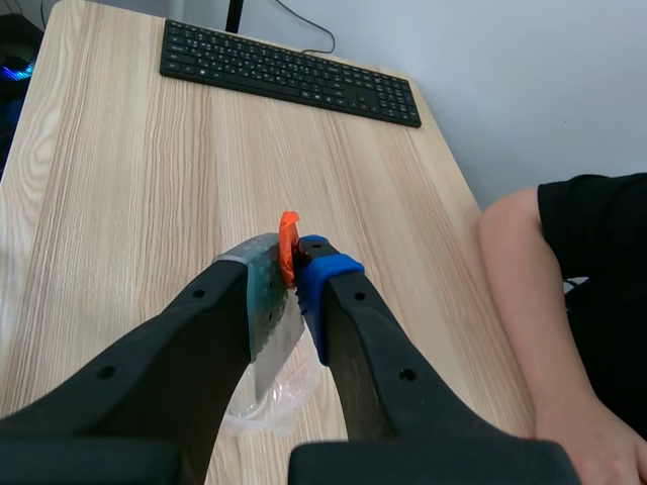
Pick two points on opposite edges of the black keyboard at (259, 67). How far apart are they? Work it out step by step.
Actual size: about 40.8 cm
Endpoints: (162, 47), (414, 99)
Size in the image = sqrt((414 - 162)^2 + (99 - 47)^2) = 257 px
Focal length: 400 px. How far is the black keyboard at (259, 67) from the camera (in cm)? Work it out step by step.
Distance from the camera = focal length * actual size / size in the image = 400 * 40.8 / 257 = 63.5 cm
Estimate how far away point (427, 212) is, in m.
0.557
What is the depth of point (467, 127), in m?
0.761
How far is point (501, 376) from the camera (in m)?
0.441
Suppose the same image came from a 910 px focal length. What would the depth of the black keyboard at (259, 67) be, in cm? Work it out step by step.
Distance from the camera = focal length * actual size / size in the image = 910 * 40.8 / 257 = 144.5 cm
